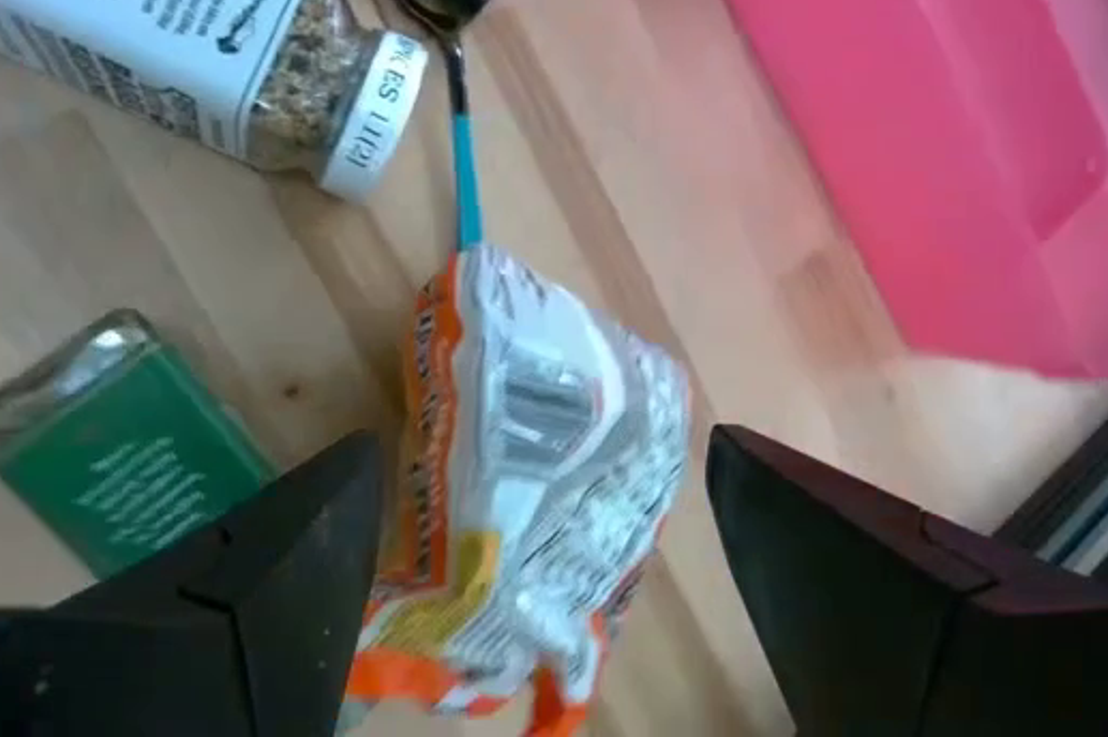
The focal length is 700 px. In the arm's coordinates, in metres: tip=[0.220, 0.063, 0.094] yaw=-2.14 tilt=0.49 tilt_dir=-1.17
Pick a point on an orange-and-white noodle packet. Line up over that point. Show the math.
Orange-and-white noodle packet: at (532, 491)
Where the gripper would land: (495, 444)
Error right in the image ≈ 0.009 m
Error up in the image ≈ -0.010 m
Image right, in the arm's axes = (cos(yaw), sin(yaw)) = (cos(-2.14), sin(-2.14)) = (-0.539, -0.842)
Image up, in the arm's axes = (-sin(yaw), cos(yaw)) = (0.842, -0.539)
Move = error right × image right + error up × image up = 0.009 × (-0.539, -0.842) + (-0.010) × (0.842, -0.539) = (-0.013, -0.002) m
Target = tip + move = (0.220, 0.063) + (-0.013, -0.002) = (0.207, 0.061) m
Distance to move = √((-0.013)² + (-0.002)²) = 0.013 m
Lined up to begin with (within 0.02 m)? 0.013 < 0.02, so yes
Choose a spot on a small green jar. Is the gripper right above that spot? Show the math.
Small green jar: at (101, 470)
Where the gripper would land: (495, 444)
Error right in the image ≈ -0.079 m
Error up in the image ≈ -0.007 m
Image right, in the arm's axes = (cos(yaw), sin(yaw)) = (cos(-2.14), sin(-2.14)) = (-0.539, -0.842)
Image up, in the arm's axes = (-sin(yaw), cos(yaw)) = (0.842, -0.539)
Move = error right × image right + error up × image up = -0.079 × (-0.539, -0.842) + (-0.007) × (0.842, -0.539) = (0.037, 0.070) m
Target = tip + move = (0.220, 0.063) + (0.037, 0.070) = (0.257, 0.133) m
Distance to move = √(0.037² + 0.070²) = 0.079 m
Lined up (within 0.02 m)? 0.079 ≥ 0.02, so no
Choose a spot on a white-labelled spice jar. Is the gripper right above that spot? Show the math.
White-labelled spice jar: at (187, 63)
Where the gripper would land: (495, 444)
Error right in the image ≈ -0.064 m
Error up in the image ≈ 0.084 m
Image right, in the arm's axes = (cos(yaw), sin(yaw)) = (cos(-2.14), sin(-2.14)) = (-0.539, -0.842)
Image up, in the arm's axes = (-sin(yaw), cos(yaw)) = (0.842, -0.539)
Move = error right × image right + error up × image up = -0.064 × (-0.539, -0.842) + 0.084 × (0.842, -0.539) = (0.105, 0.009) m
Target = tip + move = (0.220, 0.063) + (0.105, 0.009) = (0.325, 0.072) m
Distance to move = √(0.105² + 0.009²) = 0.105 m
Lined up (within 0.02 m)? 0.105 ≥ 0.02, so no
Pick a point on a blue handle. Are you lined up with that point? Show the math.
Blue handle: at (468, 185)
Where the gripper would land: (495, 444)
Error right in the image ≈ 0.012 m (as if seen from straight overhead; perspective puts the point's pixel left of the landing spot)
Error up in the image ≈ 0.074 m
Image right, in the arm's axes = (cos(yaw), sin(yaw)) = (cos(-2.14), sin(-2.14)) = (-0.539, -0.842)
Image up, in the arm's axes = (-sin(yaw), cos(yaw)) = (0.842, -0.539)
Move = error right × image right + error up × image up = 0.012 × (-0.539, -0.842) + 0.074 × (0.842, -0.539) = (0.056, -0.050) m
Target = tip + move = (0.220, 0.063) + (0.056, -0.050) = (0.276, 0.013) m
Distance to move = √(0.056² + (-0.050)²) = 0.075 m
Lined up (within 0.02 m)? 0.075 ≥ 0.02, so no
